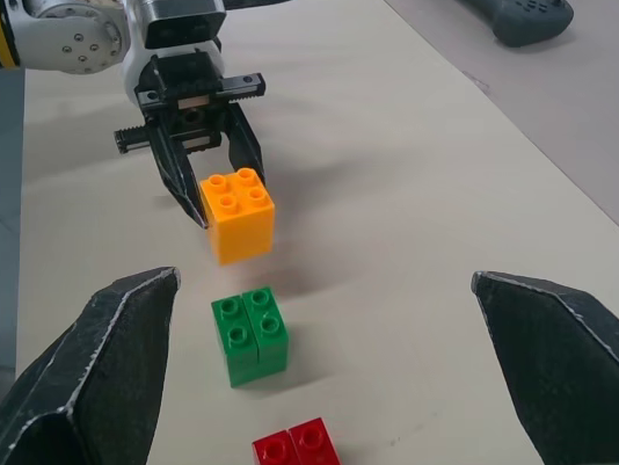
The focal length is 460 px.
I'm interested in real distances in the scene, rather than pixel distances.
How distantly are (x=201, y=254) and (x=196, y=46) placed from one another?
123 millimetres

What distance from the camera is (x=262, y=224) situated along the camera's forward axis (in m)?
0.234

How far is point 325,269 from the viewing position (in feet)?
0.924

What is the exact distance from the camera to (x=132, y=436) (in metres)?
0.070

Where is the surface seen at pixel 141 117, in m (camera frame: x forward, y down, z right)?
(0.367, -0.093, -0.136)

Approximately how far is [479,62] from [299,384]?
37.7cm

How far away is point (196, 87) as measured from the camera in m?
0.263

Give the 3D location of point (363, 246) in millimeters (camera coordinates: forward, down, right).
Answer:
(295, 9, 34)

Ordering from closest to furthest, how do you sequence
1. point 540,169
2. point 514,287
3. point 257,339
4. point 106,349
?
point 106,349
point 514,287
point 257,339
point 540,169

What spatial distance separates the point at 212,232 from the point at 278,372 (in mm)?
81

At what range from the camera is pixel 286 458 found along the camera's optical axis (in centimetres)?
18.2

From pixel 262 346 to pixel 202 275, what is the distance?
7.7cm

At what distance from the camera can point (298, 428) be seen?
188 millimetres

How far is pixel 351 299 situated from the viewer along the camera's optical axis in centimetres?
26.9

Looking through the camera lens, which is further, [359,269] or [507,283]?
[359,269]

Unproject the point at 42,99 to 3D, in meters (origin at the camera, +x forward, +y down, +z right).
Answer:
(0.375, -0.112, -0.224)

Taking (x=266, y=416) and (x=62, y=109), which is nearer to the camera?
(x=266, y=416)

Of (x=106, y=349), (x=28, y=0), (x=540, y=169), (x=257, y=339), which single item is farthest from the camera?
(x=540, y=169)

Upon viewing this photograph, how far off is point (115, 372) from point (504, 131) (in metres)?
0.386

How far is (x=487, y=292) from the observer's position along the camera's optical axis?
3.90 inches

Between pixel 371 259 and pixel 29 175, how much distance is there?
24.8cm

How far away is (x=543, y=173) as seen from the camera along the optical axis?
1.162ft

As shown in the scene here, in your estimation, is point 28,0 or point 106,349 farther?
point 28,0
